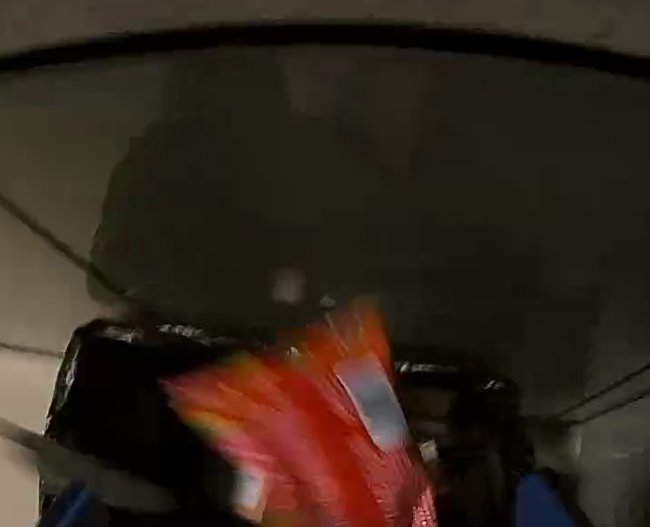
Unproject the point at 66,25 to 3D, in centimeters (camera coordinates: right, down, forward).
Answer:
(-6.3, -6.1, 12.1)

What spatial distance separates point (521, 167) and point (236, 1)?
97 millimetres

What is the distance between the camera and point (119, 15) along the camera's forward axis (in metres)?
0.12

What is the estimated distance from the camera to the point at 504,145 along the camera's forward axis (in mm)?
153

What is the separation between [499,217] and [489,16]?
0.336ft

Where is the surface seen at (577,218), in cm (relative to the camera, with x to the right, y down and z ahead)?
(8.9, -1.8, 18.6)

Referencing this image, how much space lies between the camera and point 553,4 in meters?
0.10

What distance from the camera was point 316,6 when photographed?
0.11 m

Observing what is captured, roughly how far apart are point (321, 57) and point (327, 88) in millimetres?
13

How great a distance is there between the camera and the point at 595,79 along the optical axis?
11.8 centimetres

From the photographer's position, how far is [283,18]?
0.384 feet

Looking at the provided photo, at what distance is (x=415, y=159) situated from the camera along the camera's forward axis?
17.1 cm

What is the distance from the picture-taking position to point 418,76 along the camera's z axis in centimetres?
13.1

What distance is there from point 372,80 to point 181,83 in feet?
0.17

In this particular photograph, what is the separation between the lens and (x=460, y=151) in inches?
6.36

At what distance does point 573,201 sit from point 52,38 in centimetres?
16.4

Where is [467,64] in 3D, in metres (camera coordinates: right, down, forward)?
(0.033, -0.047, 0.123)

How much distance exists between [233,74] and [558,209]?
116 mm
